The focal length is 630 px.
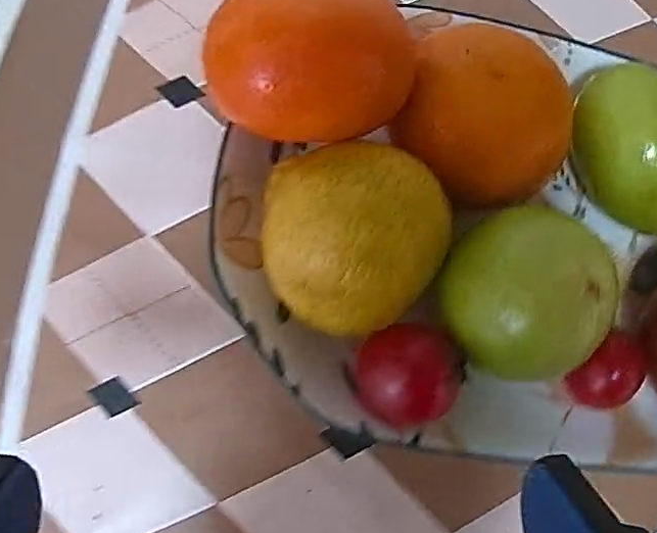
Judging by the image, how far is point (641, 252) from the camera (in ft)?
0.752

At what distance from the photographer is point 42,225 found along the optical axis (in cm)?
22.1

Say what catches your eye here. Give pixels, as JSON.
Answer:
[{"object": "glass plate", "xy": [629, 456]}]

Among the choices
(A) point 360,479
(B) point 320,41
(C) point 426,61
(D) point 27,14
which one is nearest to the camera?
(B) point 320,41

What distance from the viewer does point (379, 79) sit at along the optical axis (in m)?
0.168

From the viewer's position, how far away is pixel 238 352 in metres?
0.217

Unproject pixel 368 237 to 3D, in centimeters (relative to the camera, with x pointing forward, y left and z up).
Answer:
(16.5, -1.1, 0.8)

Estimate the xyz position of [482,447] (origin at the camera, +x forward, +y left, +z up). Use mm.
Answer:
(189, -49, -57)

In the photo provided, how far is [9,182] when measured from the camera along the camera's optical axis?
0.734ft

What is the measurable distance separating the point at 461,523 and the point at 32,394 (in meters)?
0.163

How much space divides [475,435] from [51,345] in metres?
0.152

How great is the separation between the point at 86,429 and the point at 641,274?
21.9 cm

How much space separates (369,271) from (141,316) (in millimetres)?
94

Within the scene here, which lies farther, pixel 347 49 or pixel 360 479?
pixel 360 479

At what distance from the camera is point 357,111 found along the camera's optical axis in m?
0.169

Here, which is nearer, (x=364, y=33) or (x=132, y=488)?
(x=364, y=33)

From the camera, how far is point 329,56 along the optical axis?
16.0 centimetres

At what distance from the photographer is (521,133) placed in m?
0.185
